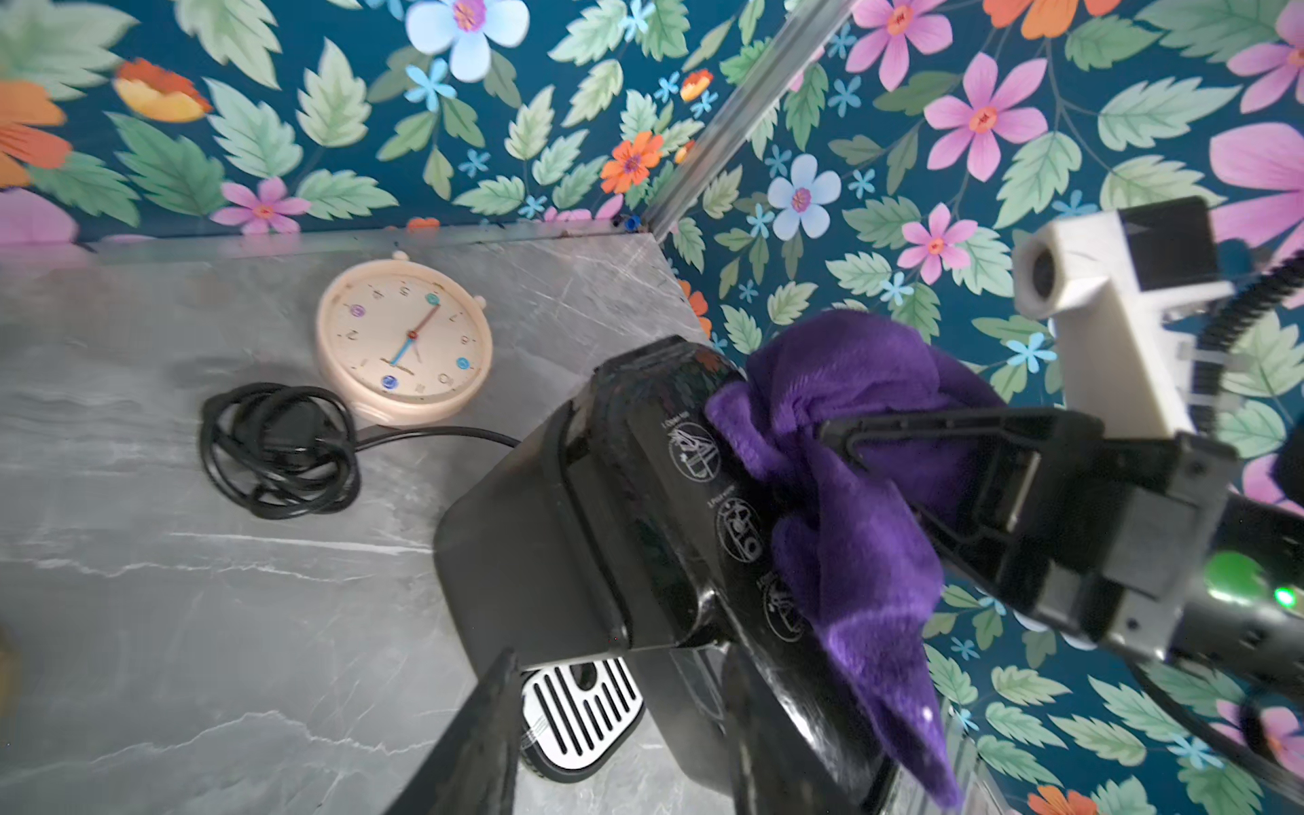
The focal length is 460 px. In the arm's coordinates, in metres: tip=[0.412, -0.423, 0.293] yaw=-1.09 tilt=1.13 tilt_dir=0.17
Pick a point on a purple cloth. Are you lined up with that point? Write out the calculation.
Purple cloth: at (858, 564)
Where the gripper would land if it went straight down: (399, 706)
Gap right in the picture ≈ 0.089 m
Gap up in the picture ≈ 0.032 m
Picture right, in the arm's axes = (cos(yaw), sin(yaw)) = (cos(-1.09), sin(-1.09)) = (0.462, -0.887)
Picture up, in the arm's axes = (-sin(yaw), cos(yaw)) = (0.887, 0.462)
Move = gap right × picture right + gap up × picture up = 0.089 × (0.462, -0.887) + 0.032 × (0.887, 0.462) = (0.070, -0.064) m
Target = tip + move = (0.412, -0.423) + (0.070, -0.064) = (0.482, -0.487) m
Length of the move = √(0.070² + (-0.064)²) = 0.095 m
Lined up (within 0.02 m)? 0.095 ≥ 0.02, so no
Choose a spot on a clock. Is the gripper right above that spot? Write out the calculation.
Clock: at (405, 341)
Where the gripper would land if it went straight down: (399, 706)
Gap right in the picture ≈ -0.061 m
Gap up in the picture ≈ 0.226 m
Picture right, in the arm's axes = (cos(yaw), sin(yaw)) = (cos(-1.09), sin(-1.09)) = (0.462, -0.887)
Picture up, in the arm's axes = (-sin(yaw), cos(yaw)) = (0.887, 0.462)
Move = gap right × picture right + gap up × picture up = -0.061 × (0.462, -0.887) + 0.226 × (0.887, 0.462) = (0.172, 0.159) m
Target = tip + move = (0.412, -0.423) + (0.172, 0.159) = (0.584, -0.264) m
Length of the move = √(0.172² + 0.159²) = 0.234 m
Lined up (within 0.02 m)? 0.234 ≥ 0.02, so no
